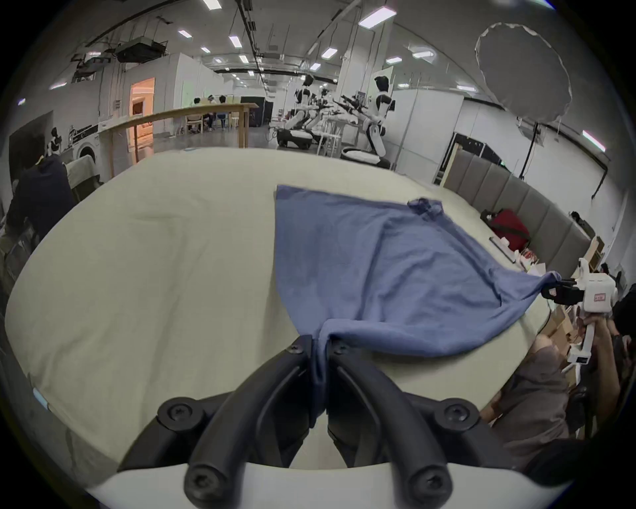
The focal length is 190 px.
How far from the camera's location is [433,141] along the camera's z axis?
88.34 inches

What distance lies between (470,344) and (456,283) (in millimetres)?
138

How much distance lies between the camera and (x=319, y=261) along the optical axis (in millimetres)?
274

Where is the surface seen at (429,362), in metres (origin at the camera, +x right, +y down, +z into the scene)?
(0.135, 0.131, 0.179)

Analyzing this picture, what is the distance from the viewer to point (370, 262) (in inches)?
11.27

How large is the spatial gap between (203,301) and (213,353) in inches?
2.56

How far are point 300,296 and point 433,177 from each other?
3.12m

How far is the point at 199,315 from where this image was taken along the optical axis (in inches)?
6.88

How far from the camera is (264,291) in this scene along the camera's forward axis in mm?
220

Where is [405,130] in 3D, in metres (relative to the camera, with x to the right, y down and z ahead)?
(1.614, -2.304, 2.727)

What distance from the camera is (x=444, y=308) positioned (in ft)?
0.80

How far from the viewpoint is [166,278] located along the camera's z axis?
19.6 centimetres

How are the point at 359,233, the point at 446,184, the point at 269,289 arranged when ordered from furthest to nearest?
the point at 446,184
the point at 359,233
the point at 269,289

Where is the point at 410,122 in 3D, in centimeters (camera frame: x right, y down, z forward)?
(166.1, -239.6, 258.3)

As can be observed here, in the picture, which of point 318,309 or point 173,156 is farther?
point 173,156

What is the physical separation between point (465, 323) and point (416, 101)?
383.6 cm

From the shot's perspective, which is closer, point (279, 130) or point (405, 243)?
point (405, 243)

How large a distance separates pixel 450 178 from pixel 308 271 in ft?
4.78

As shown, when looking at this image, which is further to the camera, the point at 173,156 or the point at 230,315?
the point at 173,156

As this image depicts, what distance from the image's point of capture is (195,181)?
0.44m

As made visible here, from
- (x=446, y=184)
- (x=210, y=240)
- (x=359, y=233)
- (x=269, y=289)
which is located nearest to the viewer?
(x=269, y=289)

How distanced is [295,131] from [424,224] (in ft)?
11.81

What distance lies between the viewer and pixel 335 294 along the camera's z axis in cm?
23.4
